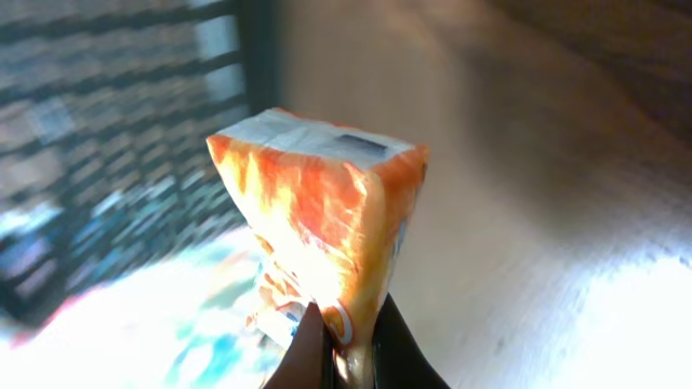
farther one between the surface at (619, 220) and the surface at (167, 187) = surface at (167, 187)
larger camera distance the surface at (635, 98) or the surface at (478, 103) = surface at (478, 103)
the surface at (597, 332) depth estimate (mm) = 100
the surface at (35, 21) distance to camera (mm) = 198
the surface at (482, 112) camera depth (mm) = 119
